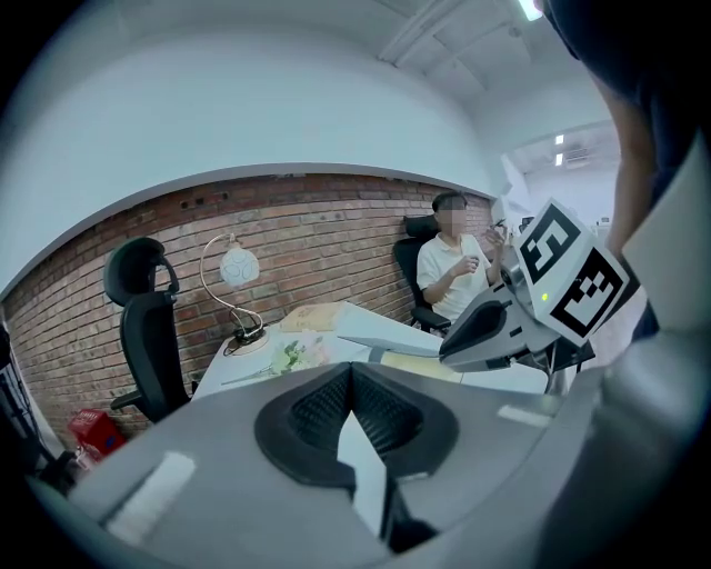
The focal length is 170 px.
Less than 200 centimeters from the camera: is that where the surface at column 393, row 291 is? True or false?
True

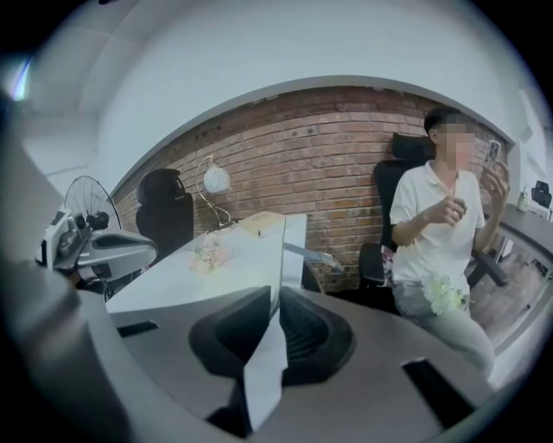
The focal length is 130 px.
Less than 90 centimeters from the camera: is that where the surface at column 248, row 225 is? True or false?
True

